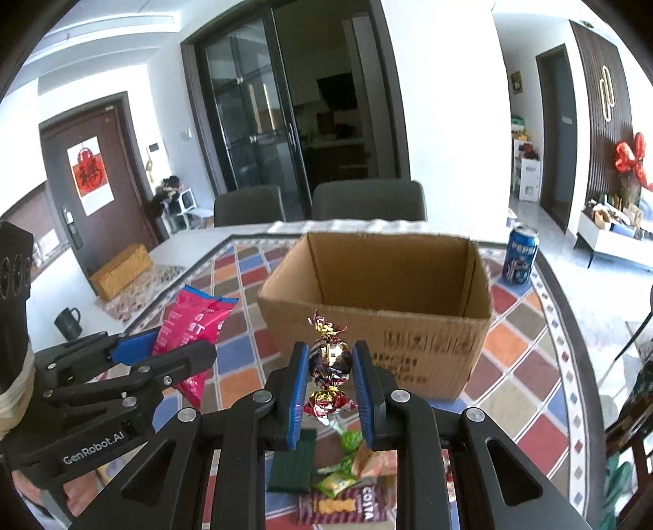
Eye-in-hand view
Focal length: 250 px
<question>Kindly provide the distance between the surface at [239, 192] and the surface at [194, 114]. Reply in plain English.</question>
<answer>From the surface at [239, 192] to the surface at [194, 114] it is 125.1 cm.</answer>
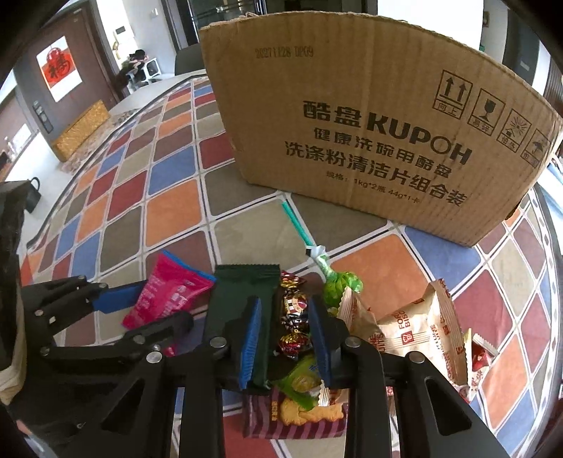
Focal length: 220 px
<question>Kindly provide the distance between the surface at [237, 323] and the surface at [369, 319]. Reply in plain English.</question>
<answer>From the surface at [237, 323] to the surface at [369, 319] it is 6.4 cm.</answer>
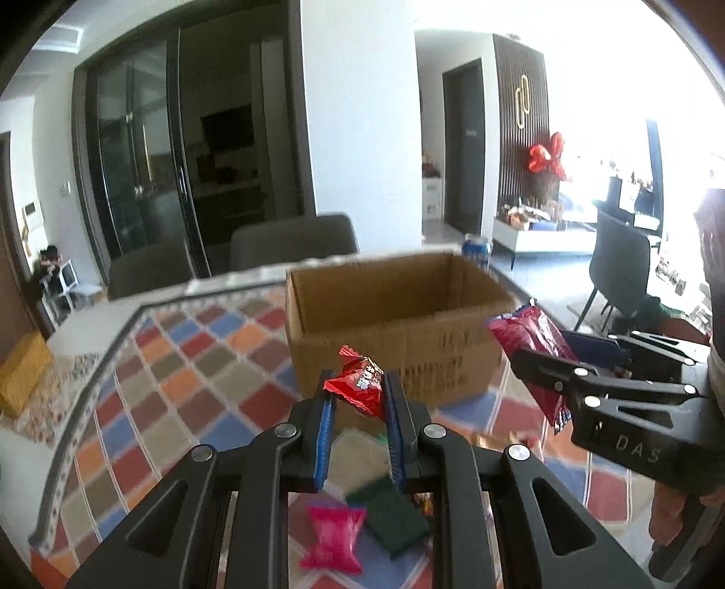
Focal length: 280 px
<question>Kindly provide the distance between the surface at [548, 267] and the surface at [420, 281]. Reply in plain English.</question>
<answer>From the surface at [548, 267] to the surface at [420, 281] it is 258.3 cm.</answer>
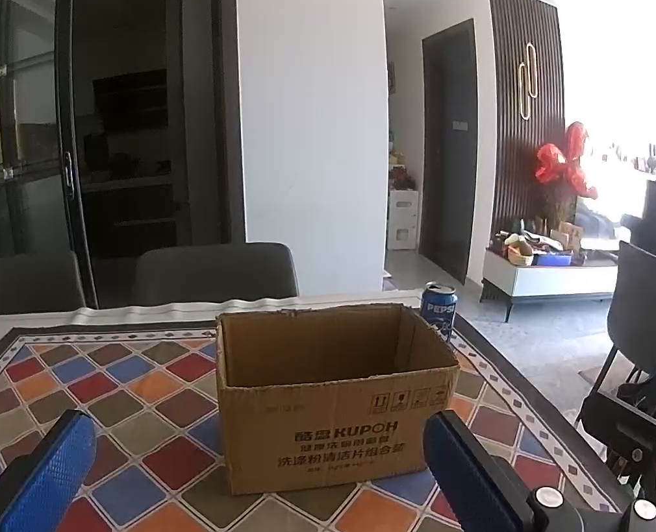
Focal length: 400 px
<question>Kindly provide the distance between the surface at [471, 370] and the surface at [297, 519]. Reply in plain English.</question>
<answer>From the surface at [471, 370] to the surface at [297, 519] it is 39.5 cm.</answer>
